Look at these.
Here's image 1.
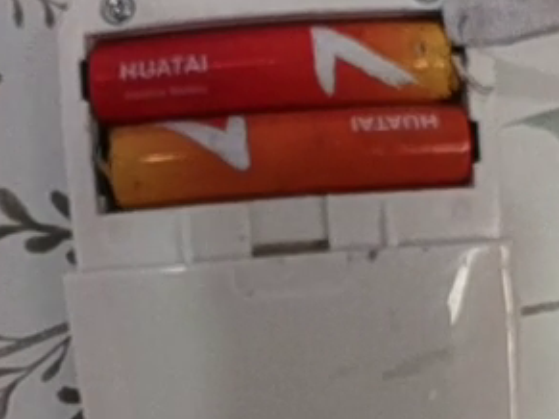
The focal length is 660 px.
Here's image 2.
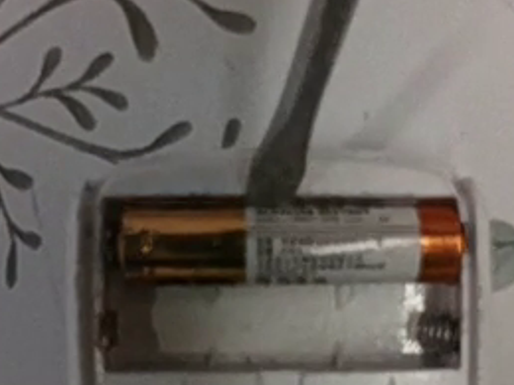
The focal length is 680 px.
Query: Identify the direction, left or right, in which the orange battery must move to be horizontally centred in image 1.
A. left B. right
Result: A.
